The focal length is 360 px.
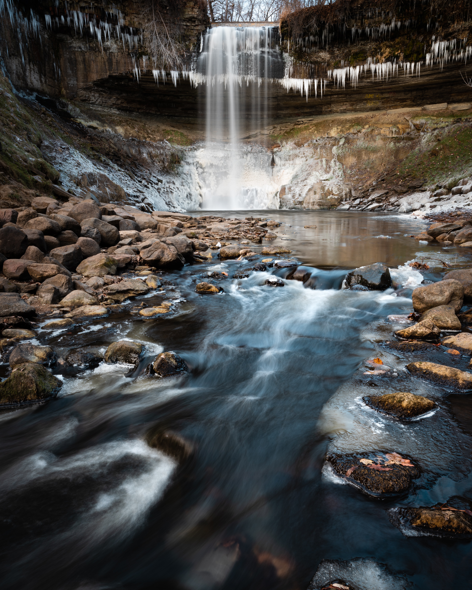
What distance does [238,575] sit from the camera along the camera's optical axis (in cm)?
189

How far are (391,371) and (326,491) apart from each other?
5.49 feet

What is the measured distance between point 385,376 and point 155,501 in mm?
2374

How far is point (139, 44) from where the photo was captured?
19514 millimetres

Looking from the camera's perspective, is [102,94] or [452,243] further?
[102,94]

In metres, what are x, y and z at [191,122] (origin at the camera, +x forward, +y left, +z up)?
(23.58, 2.95, 11.42)

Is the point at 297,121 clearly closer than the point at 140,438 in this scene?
No

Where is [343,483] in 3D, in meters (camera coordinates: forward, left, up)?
(2.37, -0.70, -1.24)

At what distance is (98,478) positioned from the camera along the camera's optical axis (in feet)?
8.39

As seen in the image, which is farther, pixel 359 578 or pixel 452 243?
pixel 452 243

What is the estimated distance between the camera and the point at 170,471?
2654 mm

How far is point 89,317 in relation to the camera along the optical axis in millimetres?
5052

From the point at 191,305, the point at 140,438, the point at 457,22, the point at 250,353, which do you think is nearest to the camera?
the point at 140,438

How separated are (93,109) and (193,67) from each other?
6234 millimetres

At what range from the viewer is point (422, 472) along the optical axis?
2351 millimetres

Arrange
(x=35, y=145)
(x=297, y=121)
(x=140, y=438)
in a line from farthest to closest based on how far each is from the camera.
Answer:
(x=297, y=121)
(x=35, y=145)
(x=140, y=438)

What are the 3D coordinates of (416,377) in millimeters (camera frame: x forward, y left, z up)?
(3421, -1722, -784)

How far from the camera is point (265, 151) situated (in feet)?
75.3

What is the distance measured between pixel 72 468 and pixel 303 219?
14905mm

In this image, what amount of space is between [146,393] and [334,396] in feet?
5.96

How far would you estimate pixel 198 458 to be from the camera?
2826mm

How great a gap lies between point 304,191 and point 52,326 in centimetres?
1898

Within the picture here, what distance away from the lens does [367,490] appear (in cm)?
226
